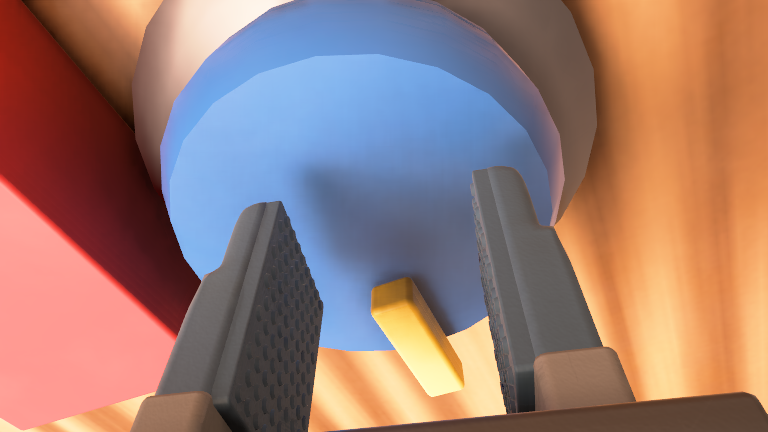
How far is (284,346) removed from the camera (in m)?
0.110

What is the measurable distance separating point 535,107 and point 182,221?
103 millimetres

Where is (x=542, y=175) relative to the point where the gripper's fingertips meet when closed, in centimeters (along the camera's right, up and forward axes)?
(4.1, 1.8, 1.1)

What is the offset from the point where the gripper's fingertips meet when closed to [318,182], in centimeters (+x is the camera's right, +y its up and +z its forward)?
(-1.9, 1.6, 1.3)

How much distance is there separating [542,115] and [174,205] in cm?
10.4

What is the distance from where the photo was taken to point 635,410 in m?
0.061

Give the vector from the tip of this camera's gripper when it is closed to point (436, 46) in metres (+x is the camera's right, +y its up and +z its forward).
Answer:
(0.011, 0.048, -0.005)

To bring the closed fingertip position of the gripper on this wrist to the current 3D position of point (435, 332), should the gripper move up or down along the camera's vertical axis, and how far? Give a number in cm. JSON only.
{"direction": "down", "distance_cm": 3.0}

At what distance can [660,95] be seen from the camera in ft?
0.631

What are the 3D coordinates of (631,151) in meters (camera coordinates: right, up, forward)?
(0.097, 0.025, 0.207)

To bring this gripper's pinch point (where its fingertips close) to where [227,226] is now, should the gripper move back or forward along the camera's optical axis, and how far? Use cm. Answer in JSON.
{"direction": "forward", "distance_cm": 2.2}

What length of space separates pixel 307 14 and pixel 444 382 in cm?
12.4

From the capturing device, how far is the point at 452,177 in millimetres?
143

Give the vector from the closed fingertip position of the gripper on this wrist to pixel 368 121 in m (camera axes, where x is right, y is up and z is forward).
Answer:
(-0.005, 0.031, 0.001)

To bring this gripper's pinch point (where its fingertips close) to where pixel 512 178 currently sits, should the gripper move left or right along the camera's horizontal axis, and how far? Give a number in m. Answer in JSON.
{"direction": "right", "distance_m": 0.025}

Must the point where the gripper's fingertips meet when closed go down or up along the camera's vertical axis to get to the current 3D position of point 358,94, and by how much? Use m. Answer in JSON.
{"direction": "up", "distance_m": 0.037}

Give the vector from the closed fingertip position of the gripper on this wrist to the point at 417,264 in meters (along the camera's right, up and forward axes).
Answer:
(0.009, -0.008, 0.032)

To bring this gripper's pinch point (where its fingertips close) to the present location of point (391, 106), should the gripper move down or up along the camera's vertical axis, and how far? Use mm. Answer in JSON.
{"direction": "up", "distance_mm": 34}

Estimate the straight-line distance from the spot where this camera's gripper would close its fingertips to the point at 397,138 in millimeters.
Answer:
27

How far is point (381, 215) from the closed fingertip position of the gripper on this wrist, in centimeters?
2.1
